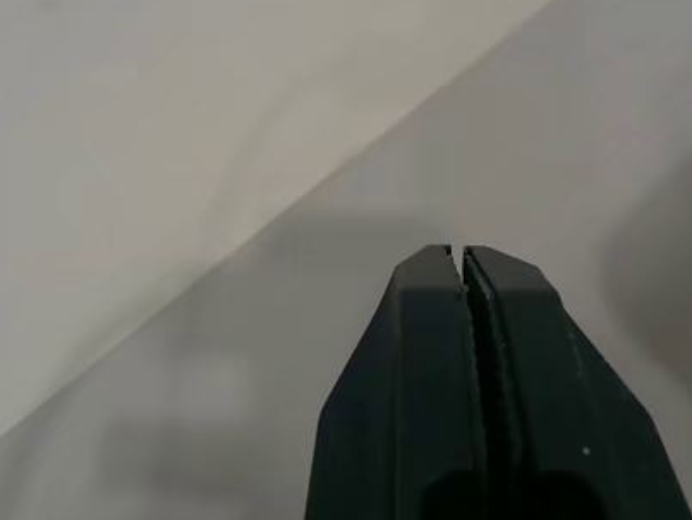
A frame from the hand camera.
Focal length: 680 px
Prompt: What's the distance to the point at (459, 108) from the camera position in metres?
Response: 0.188 m

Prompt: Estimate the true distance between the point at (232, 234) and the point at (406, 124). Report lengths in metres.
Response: 0.057 m

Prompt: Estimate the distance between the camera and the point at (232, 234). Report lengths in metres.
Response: 0.183 m

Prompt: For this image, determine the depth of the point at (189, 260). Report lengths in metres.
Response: 0.181 m

